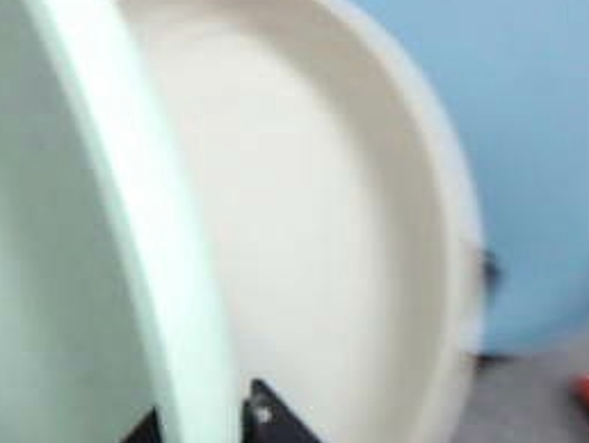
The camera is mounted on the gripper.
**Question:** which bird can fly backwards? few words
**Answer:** the hummingbird

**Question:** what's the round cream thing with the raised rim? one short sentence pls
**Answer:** It looks like a plate or shallow bowl.

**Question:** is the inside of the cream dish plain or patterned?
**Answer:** plain, no pattern

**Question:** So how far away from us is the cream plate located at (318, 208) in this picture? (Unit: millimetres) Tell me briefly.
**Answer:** Roughly 334 mm from the viewpoint.

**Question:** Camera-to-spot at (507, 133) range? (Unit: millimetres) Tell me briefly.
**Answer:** Estimated at 438 mm.

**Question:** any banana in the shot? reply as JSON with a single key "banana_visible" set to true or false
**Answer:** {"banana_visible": false}

